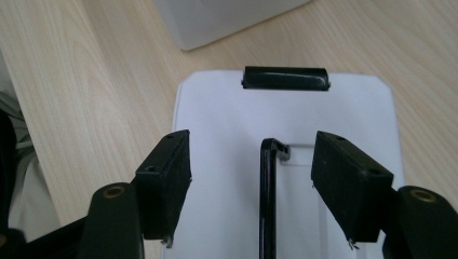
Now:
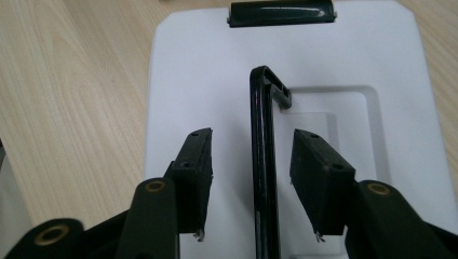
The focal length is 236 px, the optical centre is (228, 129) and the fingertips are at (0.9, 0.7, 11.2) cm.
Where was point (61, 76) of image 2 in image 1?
[94, 112]
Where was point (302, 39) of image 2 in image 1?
[302, 103]
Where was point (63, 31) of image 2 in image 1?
[97, 72]
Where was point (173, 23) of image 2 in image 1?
[195, 80]
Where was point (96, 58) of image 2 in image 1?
[125, 99]
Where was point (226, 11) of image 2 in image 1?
[240, 73]
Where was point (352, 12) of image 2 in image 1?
[343, 83]
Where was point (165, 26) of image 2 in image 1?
[189, 83]
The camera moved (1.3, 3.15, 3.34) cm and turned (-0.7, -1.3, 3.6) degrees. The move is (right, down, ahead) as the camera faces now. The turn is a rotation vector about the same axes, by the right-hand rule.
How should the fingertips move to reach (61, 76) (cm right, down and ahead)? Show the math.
Same point in image 1: (94, 112)
Lens distortion: small
With the camera's turn undone = (94, 112) rotated by (0.7, 1.3, -3.6) degrees = (100, 118)
Shift in y = 118 − 76 = 42 px
Pixels from centre = 118 − 129 = -11 px
Depth = (focal length × move down − pixels from centre × move ahead) ÷ shift = (236 × 3.15 − (-11) × 3.34) ÷ 42 = (743.4 − (-36.74)) ÷ 42 = 780.14 ÷ 42 = 18.6 cm
Right of the camera ≈ -13.4 cm
Down from the camera ≈ -4.3 cm
Offset = (right, down, depth) − fingertips = (-13.4, -4.3, 18.6) − (0.9, 0.7, 11.2) = (-14.3, -5.0, 7.4) cm
If I closed now, would that point be between the fingertips? no
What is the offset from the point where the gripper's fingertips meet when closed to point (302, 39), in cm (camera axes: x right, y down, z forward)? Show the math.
Same point in image 1: (302, 103)
Lens distortion: small
With the camera's turn undone = (302, 103) rotated by (0.7, 1.3, -3.6) degrees = (306, 95)
Shift in y = 95 − 39 = 56 px
Pixels from centre = 95 − 129 = -34 px
Depth = (focal length × move down − pixels from centre × move ahead) ÷ shift = (236 × 3.15 − (-34) × 3.34) ÷ 56 = (743.4 − (-113.56)) ÷ 56 = 856.96 ÷ 56 = 15.3 cm
Right of the camera = (x − centre x) × depth ÷ focal length = (302 − 228) × 15.3 ÷ 236 = 4.8 cm
Down from the camera = (y − centre y) × depth ÷ focal length = (39 − 129) × 15.3 ÷ 236 = -5.8 cm
Offset = (right, down, depth) − fingertips = (4.8, -5.8, 15.3) − (0.9, 0.7, 11.2) = (3.9, -6.5, 4.1) cm
If I closed now, would that point be between the fingertips? no
